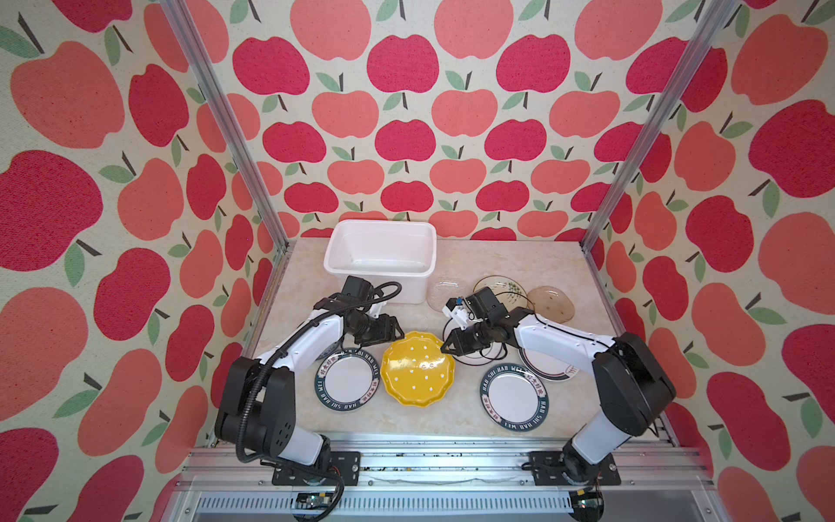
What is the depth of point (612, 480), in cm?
73.7
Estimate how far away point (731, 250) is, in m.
0.686
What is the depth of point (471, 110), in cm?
91.1
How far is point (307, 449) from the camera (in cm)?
60.9
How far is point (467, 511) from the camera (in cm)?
71.0
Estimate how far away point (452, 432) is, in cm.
80.7
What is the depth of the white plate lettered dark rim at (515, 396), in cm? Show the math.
Opposite edges: (492, 419), (538, 374)
Physical size ~ 18.0 cm
Size in the image = sqrt((538 - 492)**2 + (419 - 374)**2) = 64 px
Focal length ~ 320 px
Depth = focal length * physical size / size in the image = 320 * 18.0 / 64 = 90.0 cm
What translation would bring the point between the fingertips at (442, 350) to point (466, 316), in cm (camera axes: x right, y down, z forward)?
5.7, -10.1, -4.9
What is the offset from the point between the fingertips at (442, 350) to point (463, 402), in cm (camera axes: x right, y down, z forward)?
5.4, 13.7, -1.5
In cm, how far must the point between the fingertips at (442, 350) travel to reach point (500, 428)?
24.0
